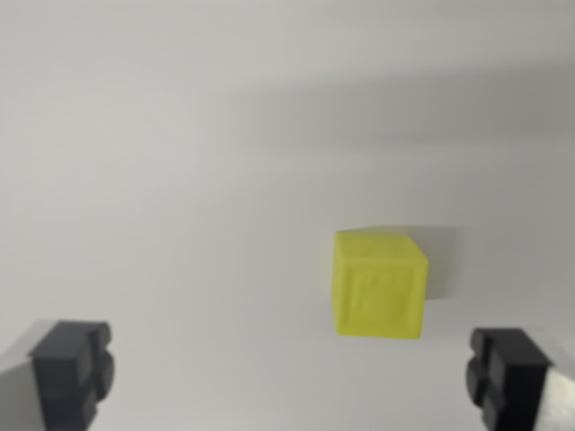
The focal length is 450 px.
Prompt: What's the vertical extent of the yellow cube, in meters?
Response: It stands 0.050 m high.

